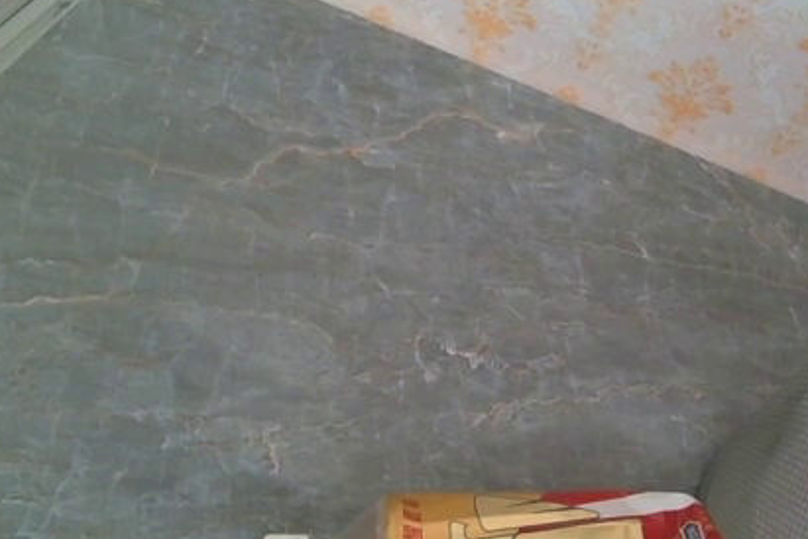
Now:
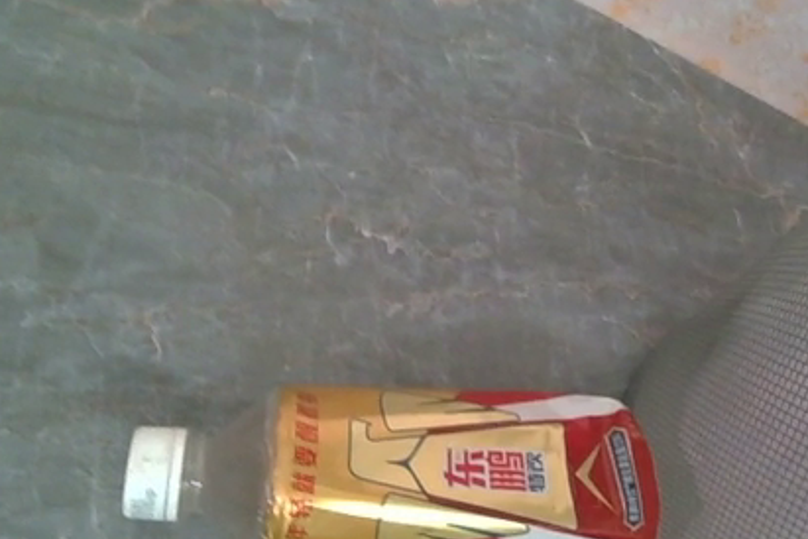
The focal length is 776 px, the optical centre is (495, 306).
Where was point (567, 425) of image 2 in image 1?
[644, 520]
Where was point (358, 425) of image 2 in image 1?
[457, 527]
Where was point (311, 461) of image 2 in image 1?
out of view
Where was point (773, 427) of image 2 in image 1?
out of view
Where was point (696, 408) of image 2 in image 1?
[765, 500]
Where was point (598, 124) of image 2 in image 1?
[655, 238]
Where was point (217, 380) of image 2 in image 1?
[326, 491]
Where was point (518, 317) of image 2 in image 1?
[592, 421]
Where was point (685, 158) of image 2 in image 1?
[738, 263]
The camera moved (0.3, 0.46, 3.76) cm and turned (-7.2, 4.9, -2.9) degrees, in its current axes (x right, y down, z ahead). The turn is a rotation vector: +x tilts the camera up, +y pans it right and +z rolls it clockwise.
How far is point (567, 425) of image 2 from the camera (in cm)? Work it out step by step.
In image 1: (644, 520)
Lens distortion: small
Corrected for the turn = (644, 520) rotated by (7.2, -4.9, 2.9) degrees = (565, 421)
Shift in y = 421 - 425 = -4 px, too small to triangulate
Depth by eye: about 28.7 cm
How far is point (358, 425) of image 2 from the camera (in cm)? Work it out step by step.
In image 1: (457, 527)
Lens distortion: small
Corrected for the turn = (457, 527) rotated by (7.2, -4.9, 2.9) degrees = (383, 422)
Shift in x = 383 - 358 = 25 px
Pixels from centre = 383 - 495 = -112 px
Depth = (focal length * move right - pixels from centre * move ahead) / shift = (776 * 0.3 - (-112) * 3.76) / 25 = (232.8 - (-421.12)) / 25 = 653.92 / 25 = 26.2 cm
